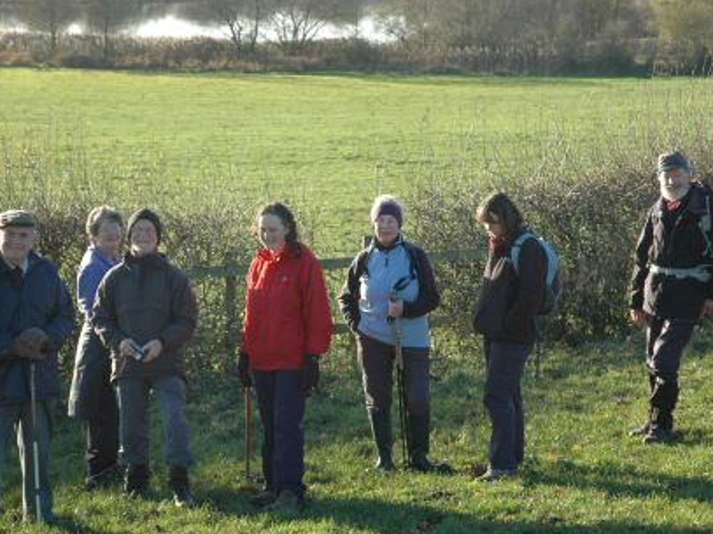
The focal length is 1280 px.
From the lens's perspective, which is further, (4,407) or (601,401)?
(601,401)

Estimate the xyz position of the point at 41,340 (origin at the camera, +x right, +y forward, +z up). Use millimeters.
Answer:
(-1720, 7025, -402)

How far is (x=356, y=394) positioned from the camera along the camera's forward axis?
10.5 metres

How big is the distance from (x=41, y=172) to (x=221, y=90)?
124ft

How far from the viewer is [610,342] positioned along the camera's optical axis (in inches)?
476

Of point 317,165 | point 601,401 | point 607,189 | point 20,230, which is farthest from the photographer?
point 317,165

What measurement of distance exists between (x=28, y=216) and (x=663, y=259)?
412 cm

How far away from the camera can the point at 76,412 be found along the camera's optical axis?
8215 mm

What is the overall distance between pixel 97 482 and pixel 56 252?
9.23 ft

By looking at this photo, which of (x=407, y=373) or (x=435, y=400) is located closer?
(x=407, y=373)

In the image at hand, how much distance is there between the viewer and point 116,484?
8.26m

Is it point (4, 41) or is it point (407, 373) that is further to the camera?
point (4, 41)

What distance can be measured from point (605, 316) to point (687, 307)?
12.6ft

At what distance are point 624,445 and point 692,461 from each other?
651 millimetres

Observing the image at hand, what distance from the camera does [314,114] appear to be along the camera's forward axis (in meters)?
40.8

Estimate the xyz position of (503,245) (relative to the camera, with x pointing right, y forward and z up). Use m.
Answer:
(0.91, 7.87, 0.13)

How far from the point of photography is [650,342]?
8.83 meters

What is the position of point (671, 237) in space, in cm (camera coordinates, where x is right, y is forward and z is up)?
(210, 842, 20)

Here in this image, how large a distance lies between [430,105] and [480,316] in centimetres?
3468

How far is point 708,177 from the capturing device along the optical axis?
500 inches

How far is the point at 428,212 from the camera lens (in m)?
12.2

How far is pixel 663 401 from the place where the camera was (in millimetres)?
8647

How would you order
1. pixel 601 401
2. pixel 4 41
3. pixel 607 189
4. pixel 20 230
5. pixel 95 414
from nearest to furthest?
1. pixel 20 230
2. pixel 95 414
3. pixel 601 401
4. pixel 607 189
5. pixel 4 41
